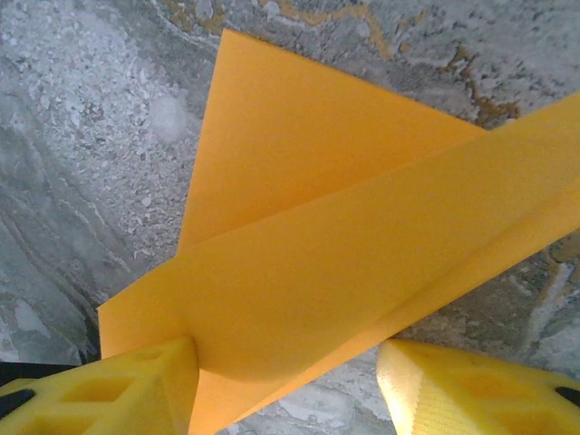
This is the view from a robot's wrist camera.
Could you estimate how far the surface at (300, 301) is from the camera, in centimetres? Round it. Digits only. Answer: 8
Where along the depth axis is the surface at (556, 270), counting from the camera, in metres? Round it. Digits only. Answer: 0.07
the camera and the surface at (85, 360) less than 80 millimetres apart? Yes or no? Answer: No
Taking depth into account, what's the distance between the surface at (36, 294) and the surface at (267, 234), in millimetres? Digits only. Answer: 125
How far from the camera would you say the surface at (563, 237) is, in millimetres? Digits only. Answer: 67
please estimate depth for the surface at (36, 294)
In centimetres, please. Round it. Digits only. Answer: 15
